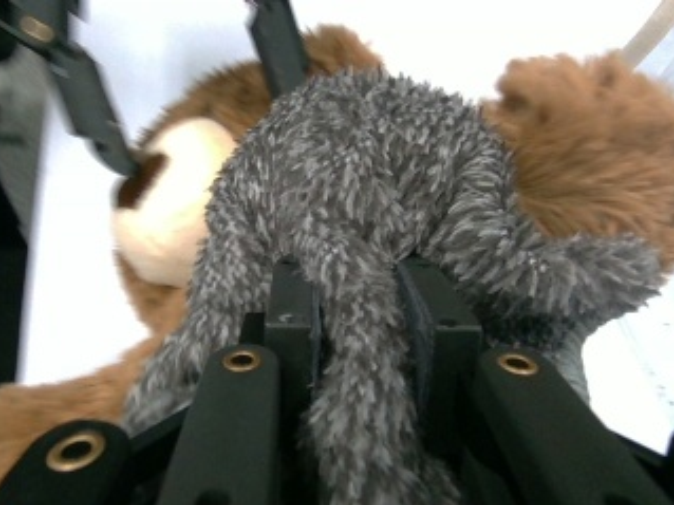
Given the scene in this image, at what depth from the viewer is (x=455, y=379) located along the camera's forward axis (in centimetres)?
7.3

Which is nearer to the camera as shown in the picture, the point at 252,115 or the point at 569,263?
the point at 569,263

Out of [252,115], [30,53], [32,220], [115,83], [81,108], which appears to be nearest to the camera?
[81,108]

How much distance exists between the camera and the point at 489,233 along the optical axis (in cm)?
9.2

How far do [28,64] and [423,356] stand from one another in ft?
5.52

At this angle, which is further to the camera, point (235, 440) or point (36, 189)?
point (36, 189)

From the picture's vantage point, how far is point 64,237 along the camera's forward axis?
0.816 ft

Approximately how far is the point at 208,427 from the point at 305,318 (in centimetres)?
2.4

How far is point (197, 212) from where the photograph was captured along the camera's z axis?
0.463ft

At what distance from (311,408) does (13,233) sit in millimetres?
516

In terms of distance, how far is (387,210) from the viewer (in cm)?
9.4

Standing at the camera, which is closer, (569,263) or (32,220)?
(569,263)

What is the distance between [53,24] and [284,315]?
0.383 feet

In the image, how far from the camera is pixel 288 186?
9.6cm

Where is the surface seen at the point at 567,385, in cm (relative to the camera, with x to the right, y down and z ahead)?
(3.2, 1.8, 6.5)

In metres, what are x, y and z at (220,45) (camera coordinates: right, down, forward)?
(-0.087, -0.155, 0.337)

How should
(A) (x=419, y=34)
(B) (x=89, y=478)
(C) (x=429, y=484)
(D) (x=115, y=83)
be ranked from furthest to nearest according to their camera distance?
(A) (x=419, y=34) → (D) (x=115, y=83) → (C) (x=429, y=484) → (B) (x=89, y=478)

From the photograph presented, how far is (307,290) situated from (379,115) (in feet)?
0.16

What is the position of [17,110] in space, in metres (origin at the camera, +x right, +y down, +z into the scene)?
(-0.897, -0.399, 1.226)

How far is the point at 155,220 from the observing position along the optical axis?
140 millimetres

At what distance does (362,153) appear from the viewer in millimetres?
97

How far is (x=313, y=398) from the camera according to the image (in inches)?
2.90

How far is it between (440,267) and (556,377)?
0.03m
